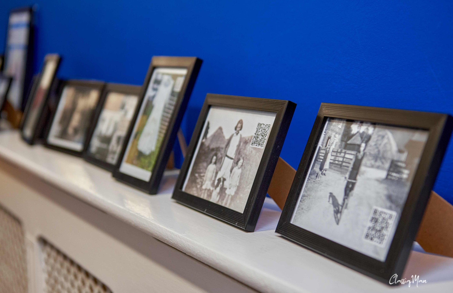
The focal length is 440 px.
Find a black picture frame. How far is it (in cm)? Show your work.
Pixel: (263, 168)
Edges: (215, 217), (265, 99)
Span in pixels = sqrt((265 - 215)^2 + (217 - 99)^2) = 128 px
Physical span ≈ 12.0 cm
Depth = focal length * physical span / span in pixels = 440 * 12.0 / 128 = 41.2 cm
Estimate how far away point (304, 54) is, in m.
0.482
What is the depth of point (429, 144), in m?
0.331
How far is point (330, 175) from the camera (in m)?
0.375
